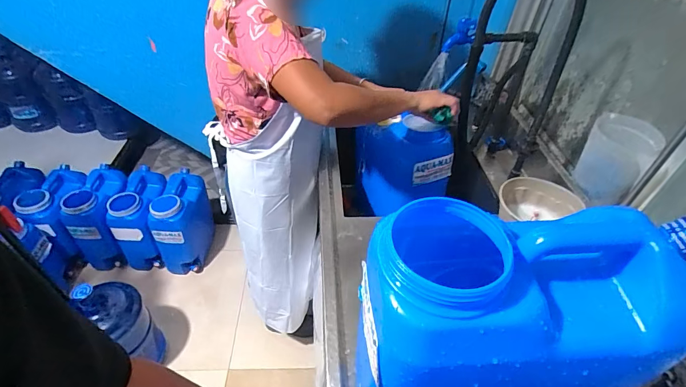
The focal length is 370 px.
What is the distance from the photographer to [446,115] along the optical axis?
0.834 meters

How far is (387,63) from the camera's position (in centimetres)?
135.2

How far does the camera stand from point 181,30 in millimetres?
1250

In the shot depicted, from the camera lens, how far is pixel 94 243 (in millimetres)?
1537

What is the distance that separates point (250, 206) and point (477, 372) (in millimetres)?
792

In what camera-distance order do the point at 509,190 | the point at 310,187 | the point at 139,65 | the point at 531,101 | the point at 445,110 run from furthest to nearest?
the point at 139,65, the point at 531,101, the point at 310,187, the point at 509,190, the point at 445,110

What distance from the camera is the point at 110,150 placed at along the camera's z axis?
2.091m

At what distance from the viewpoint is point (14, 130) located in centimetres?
198.6

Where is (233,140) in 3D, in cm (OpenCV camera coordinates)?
(-26.6, -12.9, 90.2)

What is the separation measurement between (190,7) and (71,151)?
1433mm

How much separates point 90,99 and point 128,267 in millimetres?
971

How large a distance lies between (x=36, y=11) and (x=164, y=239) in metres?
0.894

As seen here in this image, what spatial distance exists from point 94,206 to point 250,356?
88.9 cm

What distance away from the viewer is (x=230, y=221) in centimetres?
190.5

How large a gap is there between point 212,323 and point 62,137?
1372 millimetres

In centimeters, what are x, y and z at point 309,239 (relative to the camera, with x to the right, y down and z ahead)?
(-10.5, 14.5, 116.8)

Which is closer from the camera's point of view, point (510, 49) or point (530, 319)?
point (530, 319)

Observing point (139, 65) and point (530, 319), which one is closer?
point (530, 319)

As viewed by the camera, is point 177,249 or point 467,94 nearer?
point 467,94

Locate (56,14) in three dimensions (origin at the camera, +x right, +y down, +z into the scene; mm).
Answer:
(-978, -611, 1264)

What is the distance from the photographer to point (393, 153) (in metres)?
1.006

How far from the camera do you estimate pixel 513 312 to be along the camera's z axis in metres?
0.319

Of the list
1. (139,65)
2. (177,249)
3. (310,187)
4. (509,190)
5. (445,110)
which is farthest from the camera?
(177,249)
